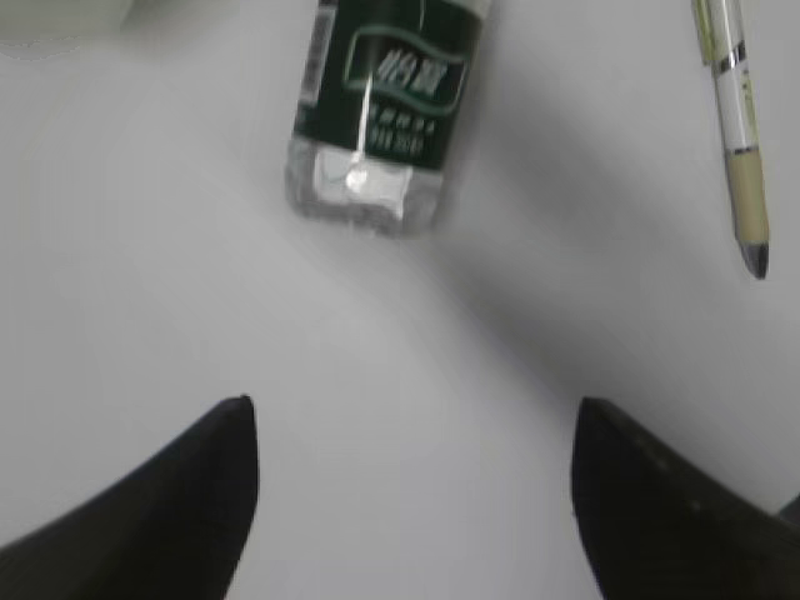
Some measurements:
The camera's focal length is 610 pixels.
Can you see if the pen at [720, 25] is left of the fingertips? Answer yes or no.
no

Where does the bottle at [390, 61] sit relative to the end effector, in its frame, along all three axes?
left 6mm, then up 70mm, then forward 107mm

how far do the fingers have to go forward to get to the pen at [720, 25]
approx. 154mm

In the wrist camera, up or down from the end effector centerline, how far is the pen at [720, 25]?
up 81mm

